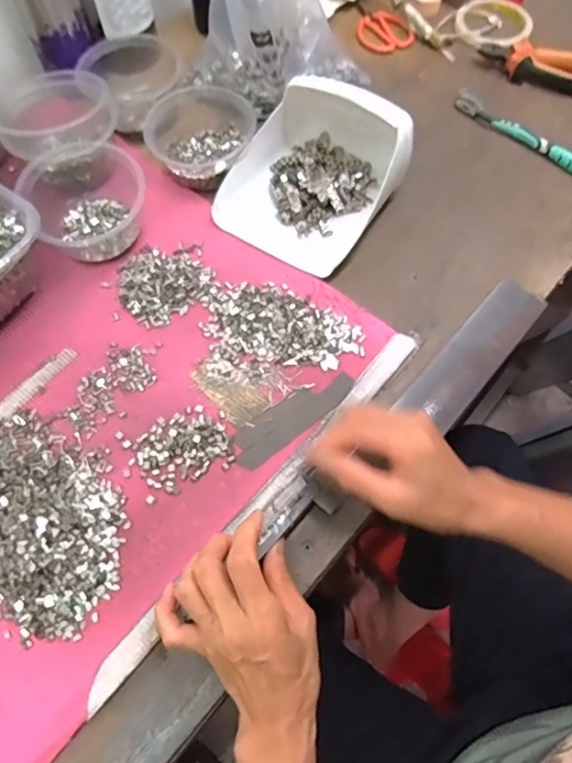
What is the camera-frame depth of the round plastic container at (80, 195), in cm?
51.6
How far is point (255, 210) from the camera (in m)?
0.486
